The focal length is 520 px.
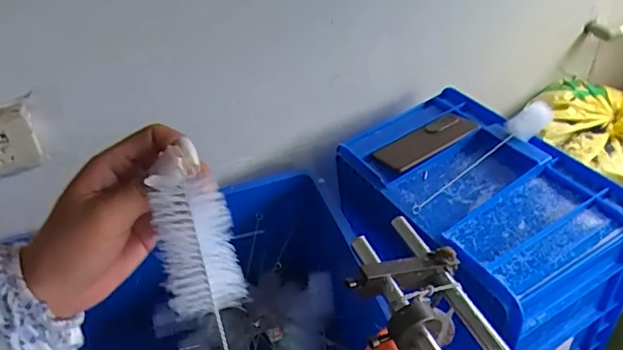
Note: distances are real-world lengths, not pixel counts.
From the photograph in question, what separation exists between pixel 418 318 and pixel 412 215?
36.5 cm

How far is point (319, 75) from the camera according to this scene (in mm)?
835

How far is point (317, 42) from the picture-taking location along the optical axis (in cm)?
73.6

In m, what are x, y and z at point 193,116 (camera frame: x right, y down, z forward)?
(-0.175, -0.087, 0.764)

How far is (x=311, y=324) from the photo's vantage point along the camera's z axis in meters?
0.84

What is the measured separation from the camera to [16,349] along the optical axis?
0.865 feet

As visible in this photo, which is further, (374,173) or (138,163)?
(374,173)

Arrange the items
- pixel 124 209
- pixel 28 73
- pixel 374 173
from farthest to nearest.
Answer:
pixel 374 173 > pixel 28 73 > pixel 124 209

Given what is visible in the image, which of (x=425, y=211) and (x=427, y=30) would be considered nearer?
(x=425, y=211)

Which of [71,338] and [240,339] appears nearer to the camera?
[71,338]

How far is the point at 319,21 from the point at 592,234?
45.2cm

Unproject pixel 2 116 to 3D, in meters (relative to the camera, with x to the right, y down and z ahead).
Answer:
(-0.404, -0.077, 0.677)

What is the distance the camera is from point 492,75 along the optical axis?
1.12 meters

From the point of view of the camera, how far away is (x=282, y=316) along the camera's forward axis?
85.0 centimetres

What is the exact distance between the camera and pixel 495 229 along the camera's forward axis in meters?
0.70

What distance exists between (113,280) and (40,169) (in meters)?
0.52

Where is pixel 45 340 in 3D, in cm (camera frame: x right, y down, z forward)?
(-14.3, 8.9, 27.8)

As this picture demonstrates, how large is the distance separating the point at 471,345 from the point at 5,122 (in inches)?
26.60

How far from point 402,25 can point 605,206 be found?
1.350ft

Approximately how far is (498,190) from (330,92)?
0.33 meters

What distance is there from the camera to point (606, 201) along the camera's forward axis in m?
0.70

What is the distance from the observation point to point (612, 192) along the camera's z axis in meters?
0.71

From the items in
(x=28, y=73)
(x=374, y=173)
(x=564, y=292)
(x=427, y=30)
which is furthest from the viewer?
(x=427, y=30)
